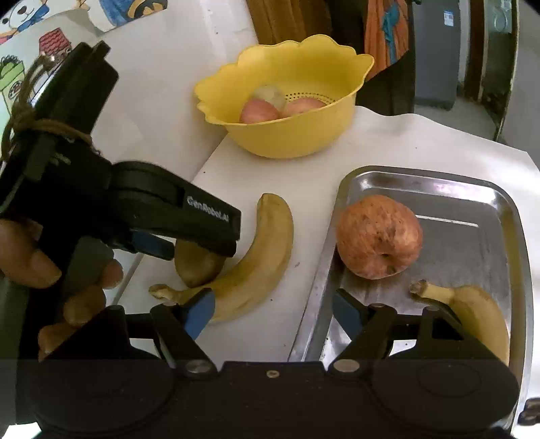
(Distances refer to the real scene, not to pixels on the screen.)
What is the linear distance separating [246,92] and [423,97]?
1.542 metres

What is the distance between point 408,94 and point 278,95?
106.8cm

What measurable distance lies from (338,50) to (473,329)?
0.344 metres

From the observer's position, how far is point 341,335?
0.582 ft

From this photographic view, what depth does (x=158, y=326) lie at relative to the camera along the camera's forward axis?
0.074m

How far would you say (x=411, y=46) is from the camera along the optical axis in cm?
81.7

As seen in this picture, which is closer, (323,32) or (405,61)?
(323,32)

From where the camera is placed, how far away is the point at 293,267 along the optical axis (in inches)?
8.72

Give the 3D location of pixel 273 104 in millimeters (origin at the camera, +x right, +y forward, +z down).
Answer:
(1, 317, -176)

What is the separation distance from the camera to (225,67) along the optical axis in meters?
0.307

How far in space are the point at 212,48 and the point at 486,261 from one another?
45.7 centimetres

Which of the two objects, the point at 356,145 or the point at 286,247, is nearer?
the point at 286,247

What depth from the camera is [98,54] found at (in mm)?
75

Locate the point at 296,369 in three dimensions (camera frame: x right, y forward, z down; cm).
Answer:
(0.6, 5.5, 3.4)

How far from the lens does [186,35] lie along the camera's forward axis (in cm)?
25.8

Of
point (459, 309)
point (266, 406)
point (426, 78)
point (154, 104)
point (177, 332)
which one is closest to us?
point (266, 406)

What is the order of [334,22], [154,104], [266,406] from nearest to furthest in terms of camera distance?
[266,406] → [154,104] → [334,22]

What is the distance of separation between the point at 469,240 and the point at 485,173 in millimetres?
124

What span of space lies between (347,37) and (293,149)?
17.59 inches

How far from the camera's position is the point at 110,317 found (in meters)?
0.071

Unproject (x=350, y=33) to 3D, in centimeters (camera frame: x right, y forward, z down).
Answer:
(19.1, 45.4, -48.6)

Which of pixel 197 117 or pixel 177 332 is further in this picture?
pixel 197 117

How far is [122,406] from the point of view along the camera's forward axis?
0.037 meters
